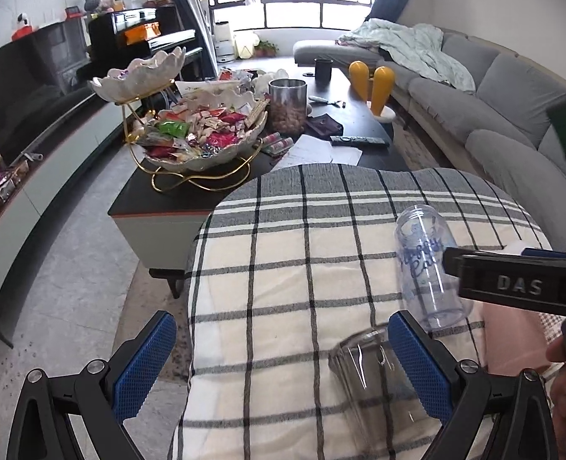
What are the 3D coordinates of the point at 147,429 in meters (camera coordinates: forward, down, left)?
(0.481, 0.557, 0.384)

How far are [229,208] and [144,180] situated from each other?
0.343m

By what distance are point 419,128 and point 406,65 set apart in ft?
1.699

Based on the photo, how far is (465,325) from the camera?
8.42 inches

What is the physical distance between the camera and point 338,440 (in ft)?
0.504

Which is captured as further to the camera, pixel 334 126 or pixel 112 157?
pixel 112 157

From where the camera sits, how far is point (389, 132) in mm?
1295

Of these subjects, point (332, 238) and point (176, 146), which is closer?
point (332, 238)

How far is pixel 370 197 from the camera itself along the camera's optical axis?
0.344m

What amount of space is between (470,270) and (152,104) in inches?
90.81

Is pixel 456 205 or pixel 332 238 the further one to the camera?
pixel 456 205

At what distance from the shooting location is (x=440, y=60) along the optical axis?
1.357m

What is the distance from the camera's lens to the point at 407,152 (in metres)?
1.354

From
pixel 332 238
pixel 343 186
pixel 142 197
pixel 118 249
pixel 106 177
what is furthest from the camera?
pixel 106 177

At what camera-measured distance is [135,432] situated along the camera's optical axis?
466 mm

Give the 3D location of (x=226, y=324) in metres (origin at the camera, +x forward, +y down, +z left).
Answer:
(0.229, 0.090, 0.054)

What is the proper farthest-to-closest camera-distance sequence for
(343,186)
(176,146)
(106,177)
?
(106,177)
(176,146)
(343,186)

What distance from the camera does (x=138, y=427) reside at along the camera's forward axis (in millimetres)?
480

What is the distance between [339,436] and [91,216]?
1.429m

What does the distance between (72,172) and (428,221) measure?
64.19 inches

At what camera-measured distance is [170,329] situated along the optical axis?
98 millimetres

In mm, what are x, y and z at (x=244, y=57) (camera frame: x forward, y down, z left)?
(3631, -2954, 644)

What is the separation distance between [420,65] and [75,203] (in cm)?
248.2
